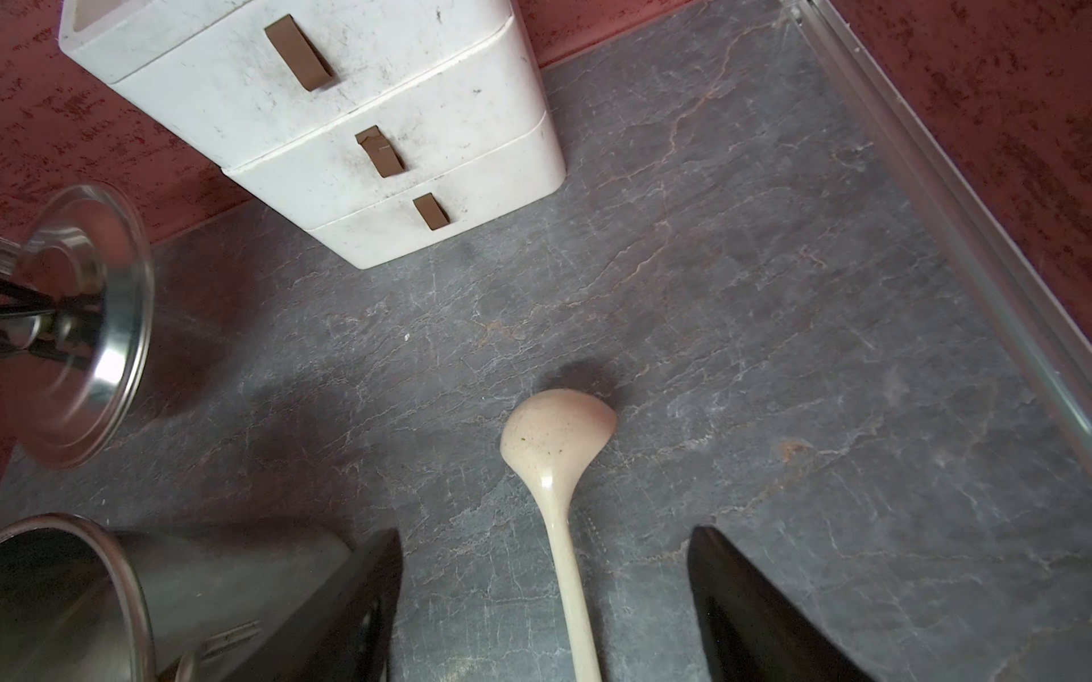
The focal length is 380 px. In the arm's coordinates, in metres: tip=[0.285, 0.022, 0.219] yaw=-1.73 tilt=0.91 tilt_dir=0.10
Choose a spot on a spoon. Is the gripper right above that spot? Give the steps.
Spoon: at (559, 429)
Going straight down, the gripper lands at: (632, 525)
Offset right in the picture ≈ -0.038 m
Offset up in the picture ≈ 0.056 m
Picture right, in the arm's axes = (cos(yaw), sin(yaw)) = (cos(-1.73), sin(-1.73)) = (-0.159, -0.987)
Picture up, in the arm's axes = (-sin(yaw), cos(yaw)) = (0.987, -0.159)
Move = offset right × picture right + offset up × picture up = -0.038 × (-0.159, -0.987) + 0.056 × (0.987, -0.159) = (0.061, 0.029) m
Goal = tip + move = (0.285, 0.022) + (0.061, 0.029) = (0.346, 0.051) m
Distance to move = √(0.061² + 0.029²) = 0.068 m
Lined up (within 0.02 m)? 0.068 ≥ 0.02, so no
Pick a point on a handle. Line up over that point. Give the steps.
Handle: at (582, 640)
Going straight down, the gripper lands at: (632, 525)
Offset right in the picture ≈ -0.035 m
Offset up in the picture ≈ -0.063 m
Picture right, in the arm's axes = (cos(yaw), sin(yaw)) = (cos(-1.73), sin(-1.73)) = (-0.159, -0.987)
Picture up, in the arm's axes = (-sin(yaw), cos(yaw)) = (0.987, -0.159)
Move = offset right × picture right + offset up × picture up = -0.035 × (-0.159, -0.987) + (-0.063) × (0.987, -0.159) = (-0.057, 0.045) m
Goal = tip + move = (0.285, 0.022) + (-0.057, 0.045) = (0.228, 0.067) m
Distance to move = √((-0.057)² + 0.045²) = 0.073 m
Lined up already (within 0.02 m)? 0.073 ≥ 0.02, so no
